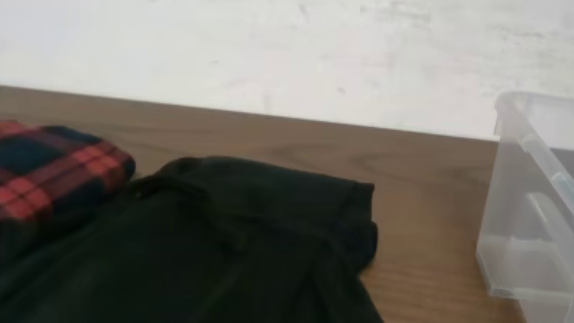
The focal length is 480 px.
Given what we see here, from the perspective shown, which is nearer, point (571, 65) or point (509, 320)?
point (509, 320)

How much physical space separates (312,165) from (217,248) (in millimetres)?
221

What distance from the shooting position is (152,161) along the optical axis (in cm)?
48.9

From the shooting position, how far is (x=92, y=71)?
61.7 centimetres

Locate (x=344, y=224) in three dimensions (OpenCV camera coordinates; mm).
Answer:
(40, 44, 324)

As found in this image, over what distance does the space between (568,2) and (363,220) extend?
37.7 cm

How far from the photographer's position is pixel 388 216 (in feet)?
1.412

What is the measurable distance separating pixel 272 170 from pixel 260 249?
0.354ft

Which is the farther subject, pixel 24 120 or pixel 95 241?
pixel 24 120

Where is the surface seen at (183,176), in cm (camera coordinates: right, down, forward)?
(-7.8, 1.2, 37.7)

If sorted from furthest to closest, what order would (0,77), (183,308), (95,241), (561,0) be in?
(0,77), (561,0), (95,241), (183,308)

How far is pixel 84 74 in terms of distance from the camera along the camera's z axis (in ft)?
2.031

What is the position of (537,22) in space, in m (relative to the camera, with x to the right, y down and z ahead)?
(0.282, -0.156, 0.522)

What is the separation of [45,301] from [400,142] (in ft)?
1.392

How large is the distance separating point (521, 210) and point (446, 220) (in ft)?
0.412

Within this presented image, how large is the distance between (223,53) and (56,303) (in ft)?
1.287

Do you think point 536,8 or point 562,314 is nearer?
point 562,314

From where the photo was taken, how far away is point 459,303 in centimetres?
33.5

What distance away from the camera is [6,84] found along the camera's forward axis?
0.634m

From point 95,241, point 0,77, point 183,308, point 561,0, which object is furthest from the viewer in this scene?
point 0,77

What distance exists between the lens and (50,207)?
1.098ft

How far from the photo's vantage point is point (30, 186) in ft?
1.118

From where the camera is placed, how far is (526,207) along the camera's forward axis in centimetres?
30.1
